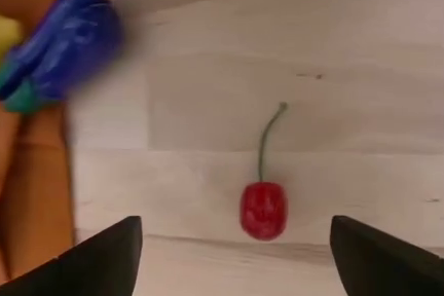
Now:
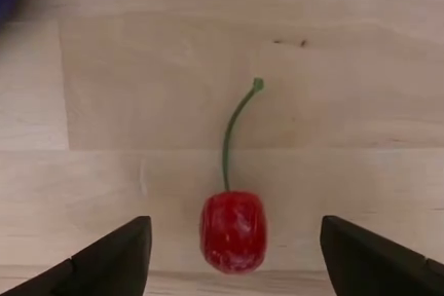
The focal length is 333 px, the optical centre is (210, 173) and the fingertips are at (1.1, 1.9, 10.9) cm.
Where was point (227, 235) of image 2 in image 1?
[257, 213]
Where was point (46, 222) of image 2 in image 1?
[131, 199]
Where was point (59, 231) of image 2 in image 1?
[139, 206]
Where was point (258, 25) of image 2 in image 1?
[289, 63]
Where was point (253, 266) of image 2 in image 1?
[276, 237]
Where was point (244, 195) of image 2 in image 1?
[271, 185]
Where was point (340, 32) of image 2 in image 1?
[351, 69]
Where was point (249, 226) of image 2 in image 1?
[273, 207]
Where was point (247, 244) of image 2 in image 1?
[271, 220]
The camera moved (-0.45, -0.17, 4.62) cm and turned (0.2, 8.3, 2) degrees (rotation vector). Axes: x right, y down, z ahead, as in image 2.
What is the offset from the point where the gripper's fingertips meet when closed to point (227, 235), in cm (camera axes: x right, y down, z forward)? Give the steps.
Same point in image 1: (257, 213)
Lens distortion: small
Without the rotation = (257, 213) rotated by (-0.2, -8.3, -2) degrees = (210, 213)
Disparity in y = 213 - 235 = -22 px
Pixels from centre = 213 - 173 = 40 px
Depth = (focal length * move down - pixels from centre * move ahead) / disparity = (333 * (-0.17) - 40 * 4.62) / (-22) = (-56.61 - 184.8) / (-22) = -241.41 / (-22) = 11.0 cm
Right of the camera = (x - centre x) * depth / focal length = (227 - 210) * 11.0 / 333 = 0.6 cm
Down from the camera = (y - centre y) * depth / focal length = (235 - 173) * 11.0 / 333 = 2.0 cm
Offset = (right, down, depth) - fingertips = (0.6, 2.0, 11.0) - (1.1, 1.9, 10.9) = (-0.5, 0.1, 0.1) cm
Between the fingers? yes
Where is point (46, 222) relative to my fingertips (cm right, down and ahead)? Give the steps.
Same point in image 1: (131, 199)
Lens distortion: small
Without the rotation = (131, 199) rotated by (-0.2, -8.3, -2) degrees = (79, 205)
Disparity in x = 79 - 46 = 33 px
Pixels from centre = 79 - 210 = -131 px
Depth = (focal length * move right - pixels from centre * move ahead) / disparity = (333 * (-0.45) - (-131) * 4.62) / 33 = (-149.85 - (-605.22)) / 33 = 455.37 / 33 = 13.8 cm
Right of the camera = (x - centre x) * depth / focal length = (46 - 210) * 13.8 / 333 = -6.8 cm
Down from the camera = (y - centre y) * depth / focal length = (222 - 173) * 13.8 / 333 = 2.0 cm
Offset = (right, down, depth) - fingertips = (-6.8, 2.0, 13.8) - (1.1, 1.9, 10.9) = (-7.9, 0.1, 2.9) cm
Between the fingers? no
